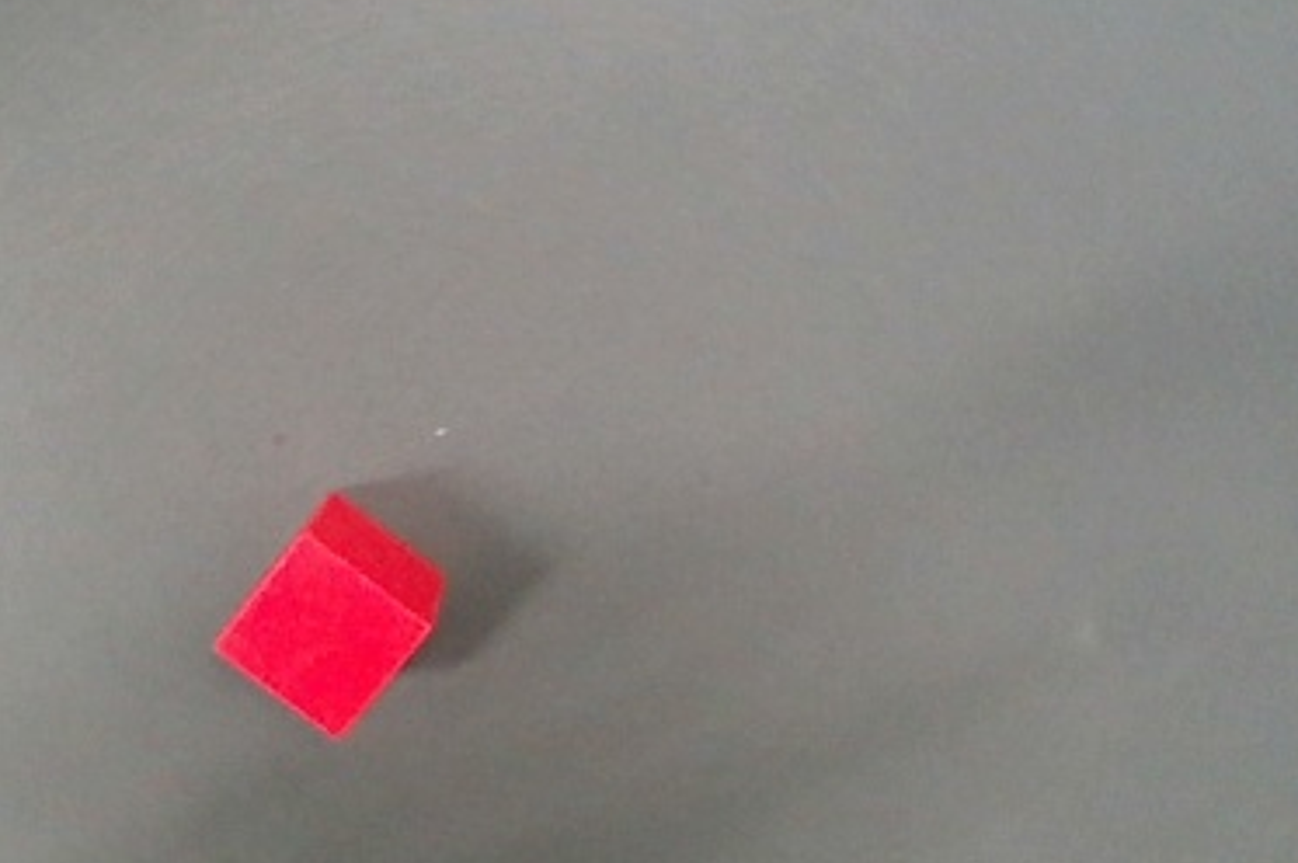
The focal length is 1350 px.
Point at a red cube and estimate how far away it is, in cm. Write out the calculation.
Location: (342, 607)
Endpoints: (276, 695), (399, 539)
Size in the image = sqrt((399 - 276)^2 + (695 - 539)^2) = 199 px
True size ≈ 4.7 cm
Distance from the camera = focal length * true size / size in the image = 1350 * 4.7 / 199 = 31.9 cm
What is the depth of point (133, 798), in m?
0.344
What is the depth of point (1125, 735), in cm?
32.7
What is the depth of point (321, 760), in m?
0.339
